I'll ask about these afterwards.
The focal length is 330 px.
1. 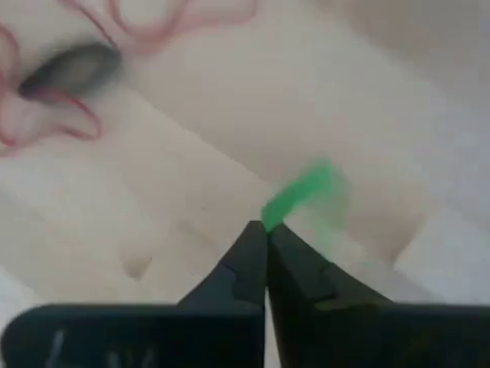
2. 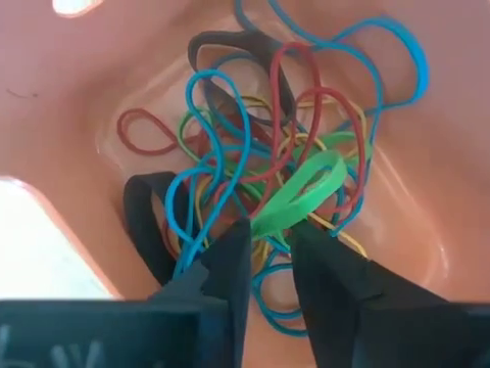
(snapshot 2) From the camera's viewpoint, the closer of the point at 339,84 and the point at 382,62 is the point at 382,62.
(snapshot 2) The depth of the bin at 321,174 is 12.6 centimetres.
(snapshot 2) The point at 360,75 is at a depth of 14.1 centimetres.
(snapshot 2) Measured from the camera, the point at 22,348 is 3.5 centimetres away.
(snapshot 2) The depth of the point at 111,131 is 15.4 centimetres.
